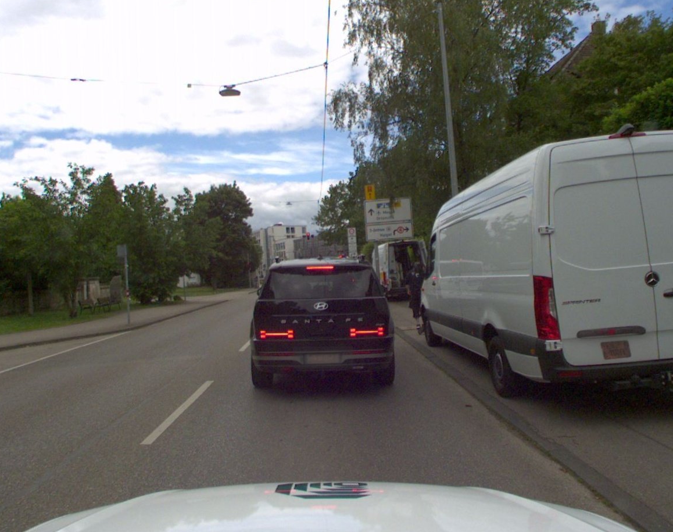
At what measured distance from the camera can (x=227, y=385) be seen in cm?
759

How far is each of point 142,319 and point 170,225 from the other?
1607 centimetres

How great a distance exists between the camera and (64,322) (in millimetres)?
21825

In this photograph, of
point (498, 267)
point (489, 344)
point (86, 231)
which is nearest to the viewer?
point (498, 267)

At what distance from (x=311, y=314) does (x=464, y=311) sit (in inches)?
93.2

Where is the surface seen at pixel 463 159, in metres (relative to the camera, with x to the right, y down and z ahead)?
(5.19, -4.37, 23.71)

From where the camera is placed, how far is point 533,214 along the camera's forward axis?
5.29 metres

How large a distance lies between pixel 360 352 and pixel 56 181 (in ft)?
64.4

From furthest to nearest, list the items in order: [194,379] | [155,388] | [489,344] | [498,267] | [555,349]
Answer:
1. [194,379]
2. [155,388]
3. [489,344]
4. [498,267]
5. [555,349]

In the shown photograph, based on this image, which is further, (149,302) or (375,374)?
(149,302)

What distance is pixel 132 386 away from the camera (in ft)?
25.6

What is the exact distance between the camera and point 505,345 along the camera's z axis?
6.16 meters

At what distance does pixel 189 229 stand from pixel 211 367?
2861 centimetres

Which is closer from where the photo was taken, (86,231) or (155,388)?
(155,388)

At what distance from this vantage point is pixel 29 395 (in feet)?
25.3

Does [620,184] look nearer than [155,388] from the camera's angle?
Yes

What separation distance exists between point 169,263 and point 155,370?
25.4 meters

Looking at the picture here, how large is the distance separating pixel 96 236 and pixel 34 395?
17.3 m

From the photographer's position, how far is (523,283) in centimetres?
555

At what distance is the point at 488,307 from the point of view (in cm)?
662

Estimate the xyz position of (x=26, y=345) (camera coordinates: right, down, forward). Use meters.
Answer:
(-8.77, 2.20, 15.47)

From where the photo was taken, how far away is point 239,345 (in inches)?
464

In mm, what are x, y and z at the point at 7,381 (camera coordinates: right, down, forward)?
(-5638, 1942, 9367)
